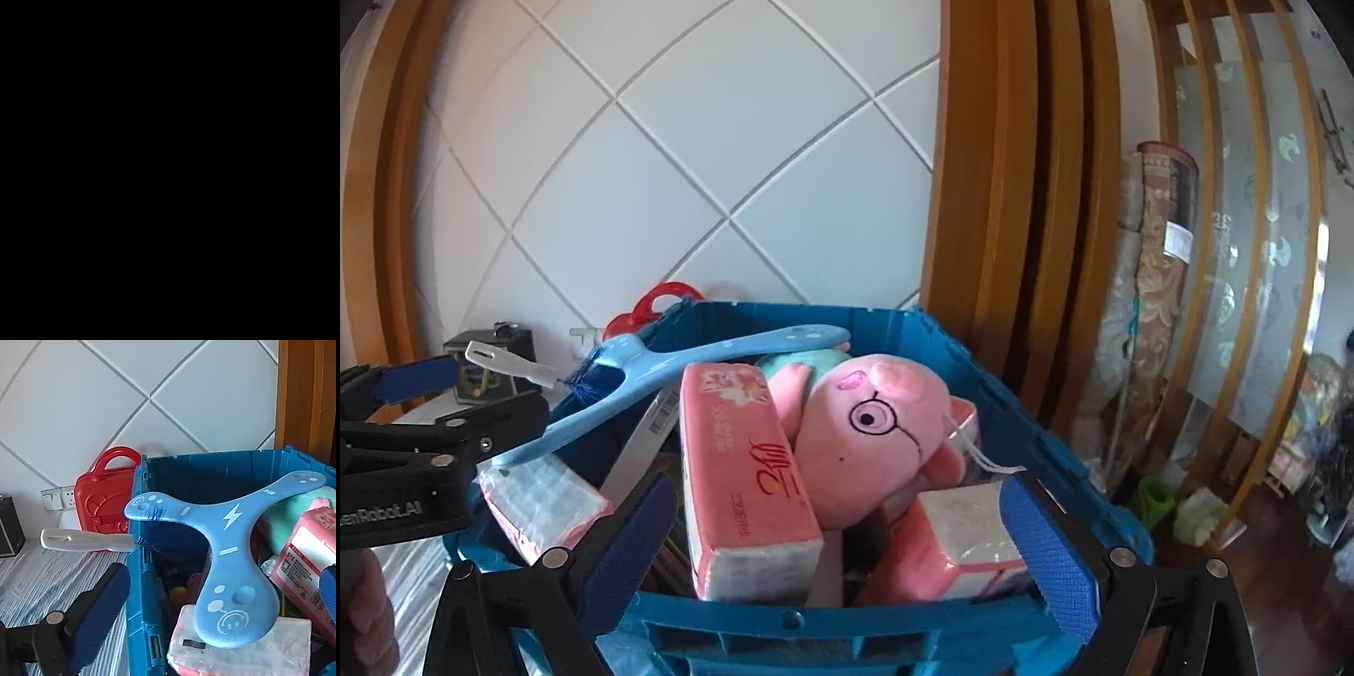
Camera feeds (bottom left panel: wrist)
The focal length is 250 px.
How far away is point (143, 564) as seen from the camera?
235 mm

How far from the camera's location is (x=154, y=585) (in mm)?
212

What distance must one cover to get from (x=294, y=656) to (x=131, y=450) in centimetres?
68.0

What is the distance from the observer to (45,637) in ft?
0.23

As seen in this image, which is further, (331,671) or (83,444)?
(83,444)

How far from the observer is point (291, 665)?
109mm

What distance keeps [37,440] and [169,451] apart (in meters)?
0.46

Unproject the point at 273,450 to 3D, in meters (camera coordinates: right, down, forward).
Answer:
(0.284, -0.157, 0.616)

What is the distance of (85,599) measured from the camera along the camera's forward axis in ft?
0.30

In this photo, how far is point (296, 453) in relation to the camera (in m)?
0.56

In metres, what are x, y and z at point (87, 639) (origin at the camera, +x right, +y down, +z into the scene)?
(-0.033, 0.049, 0.081)

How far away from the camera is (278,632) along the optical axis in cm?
13.0

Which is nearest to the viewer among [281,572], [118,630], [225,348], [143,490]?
[281,572]

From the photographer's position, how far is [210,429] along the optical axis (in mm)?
806

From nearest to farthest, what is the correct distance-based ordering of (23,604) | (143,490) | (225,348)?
(143,490)
(23,604)
(225,348)

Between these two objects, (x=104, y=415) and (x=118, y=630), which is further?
(x=104, y=415)

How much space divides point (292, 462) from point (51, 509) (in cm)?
79.2

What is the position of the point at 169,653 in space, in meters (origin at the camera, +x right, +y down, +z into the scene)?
(-0.004, 0.089, 0.134)

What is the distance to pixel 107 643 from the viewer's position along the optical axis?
46.9 cm

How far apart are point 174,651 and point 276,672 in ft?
0.20

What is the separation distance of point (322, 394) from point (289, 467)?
337 mm

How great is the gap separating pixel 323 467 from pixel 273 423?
1.452 feet

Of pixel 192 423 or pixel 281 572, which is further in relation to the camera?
pixel 192 423
